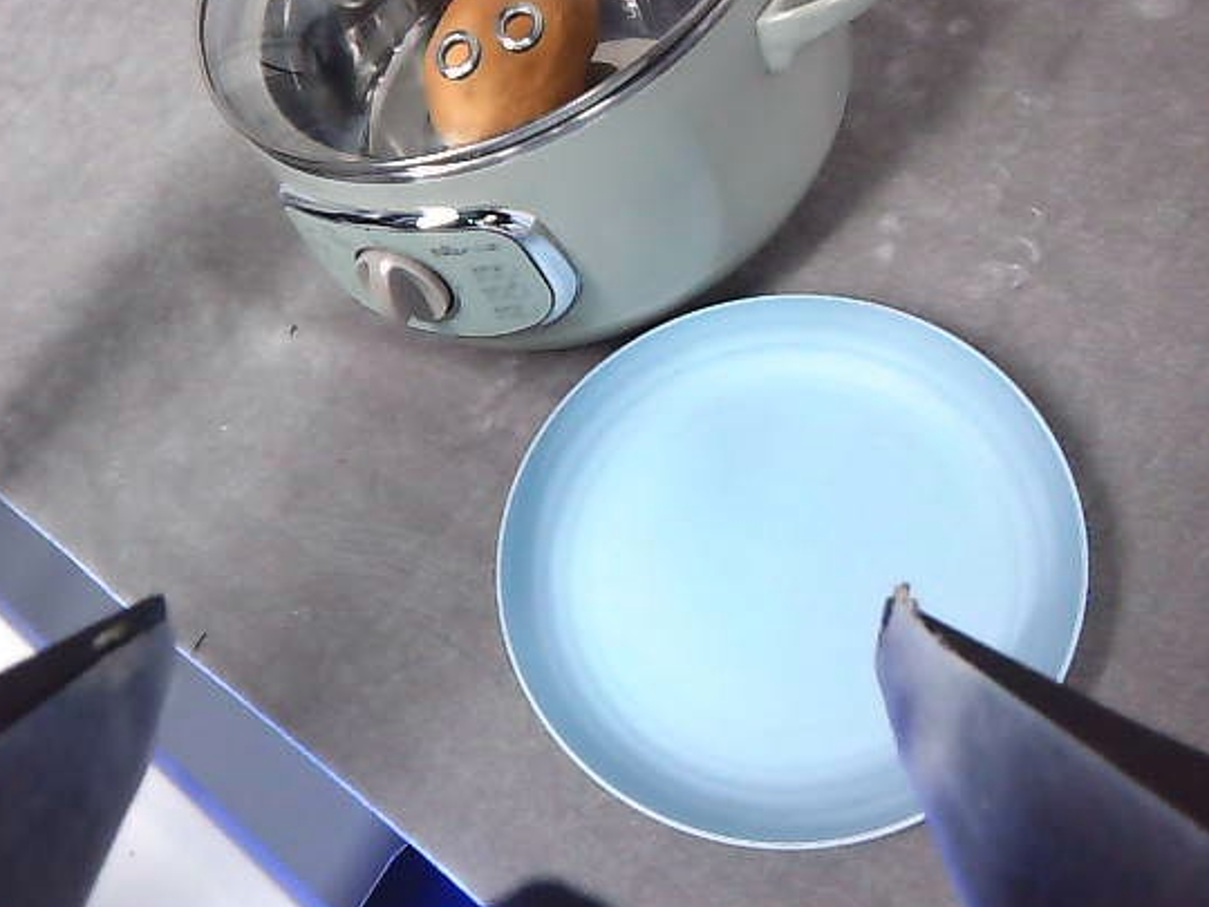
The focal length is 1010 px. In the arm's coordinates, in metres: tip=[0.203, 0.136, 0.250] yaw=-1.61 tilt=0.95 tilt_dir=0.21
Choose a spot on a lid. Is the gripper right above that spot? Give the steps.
Lid: at (314, 30)
Going straight down, the gripper lands at: (753, 870)
Error right in the image ≈ -0.144 m
Error up in the image ≈ 0.331 m
Image right, in the arm's axes = (cos(yaw), sin(yaw)) = (cos(-1.61), sin(-1.61)) = (-0.039, -0.999)
Image up, in the arm's axes = (-sin(yaw), cos(yaw)) = (0.999, -0.039)
Move = error right × image right + error up × image up = -0.144 × (-0.039, -0.999) + 0.331 × (0.999, -0.039) = (0.336, 0.131) m
Goal = tip + move = (0.203, 0.136) + (0.336, 0.131) = (0.539, 0.267) m
Distance to move = √(0.336² + 0.131²) = 0.361 m
Lined up (within 0.02 m)? 0.361 ≥ 0.02, so no
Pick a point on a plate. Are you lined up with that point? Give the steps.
Plate: at (793, 565)
Going straight down, the gripper lands at: (753, 870)
Error right in the image ≈ 0.026 m
Error up in the image ≈ 0.099 m
Image right, in the arm's axes = (cos(yaw), sin(yaw)) = (cos(-1.61), sin(-1.61)) = (-0.039, -0.999)
Image up, in the arm's axes = (-sin(yaw), cos(yaw)) = (0.999, -0.039)
Move = error right × image right + error up × image up = 0.026 × (-0.039, -0.999) + 0.099 × (0.999, -0.039) = (0.098, -0.030) m
Goal = tip + move = (0.203, 0.136) + (0.098, -0.030) = (0.301, 0.106) m
Distance to move = √(0.098² + (-0.030)²) = 0.102 m
Lined up (within 0.02 m)? 0.102 ≥ 0.02, so no
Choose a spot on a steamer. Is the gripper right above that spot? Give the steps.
Steamer: at (668, 164)
Going straight down, the gripper lands at: (753, 870)
Error right in the image ≈ 0.006 m, after correcting for the viewing angle (in raw pixels, the point is left of the landing spot)
Error up in the image ≈ 0.207 m
Image right, in the arm's axes = (cos(yaw), sin(yaw)) = (cos(-1.61), sin(-1.61)) = (-0.039, -0.999)
Image up, in the arm's axes = (-sin(yaw), cos(yaw)) = (0.999, -0.039)
Move = error right × image right + error up × image up = 0.006 × (-0.039, -0.999) + 0.207 × (0.999, -0.039) = (0.207, -0.014) m
Goal = tip + move = (0.203, 0.136) + (0.207, -0.014) = (0.410, 0.122) m
Distance to move = √(0.207² + (-0.014)²) = 0.207 m
Lined up (within 0.02 m)? 0.207 ≥ 0.02, so no
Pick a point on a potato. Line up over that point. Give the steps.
Potato: at (502, 39)
Going straight down, the gripper lands at: (753, 870)
Error right in the image ≈ -0.052 m
Error up in the image ≈ 0.277 m
Image right, in the arm's axes = (cos(yaw), sin(yaw)) = (cos(-1.61), sin(-1.61)) = (-0.039, -0.999)
Image up, in the arm's axes = (-sin(yaw), cos(yaw)) = (0.999, -0.039)
Move = error right × image right + error up × image up = -0.052 × (-0.039, -0.999) + 0.277 × (0.999, -0.039) = (0.279, 0.041) m
Goal = tip + move = (0.203, 0.136) + (0.279, 0.041) = (0.482, 0.177) m
Distance to move = √(0.279² + 0.041²) = 0.282 m
Lined up already (within 0.02 m)? 0.282 ≥ 0.02, so no
